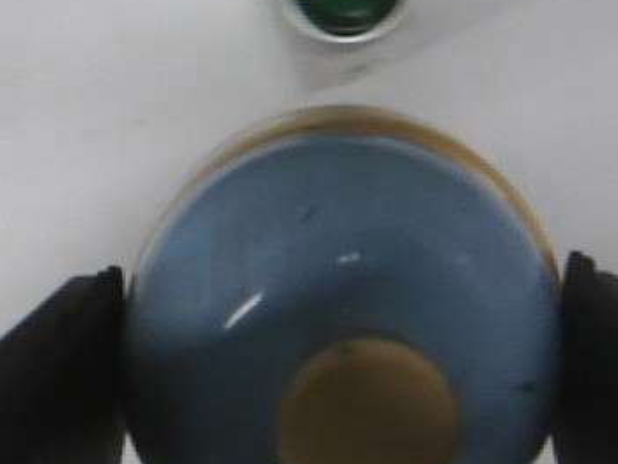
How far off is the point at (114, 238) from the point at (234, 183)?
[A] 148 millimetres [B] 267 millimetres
[A] 148 millimetres
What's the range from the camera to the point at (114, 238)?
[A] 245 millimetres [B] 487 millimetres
[A] 245 millimetres
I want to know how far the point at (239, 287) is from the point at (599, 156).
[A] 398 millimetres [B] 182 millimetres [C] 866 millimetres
[B] 182 millimetres
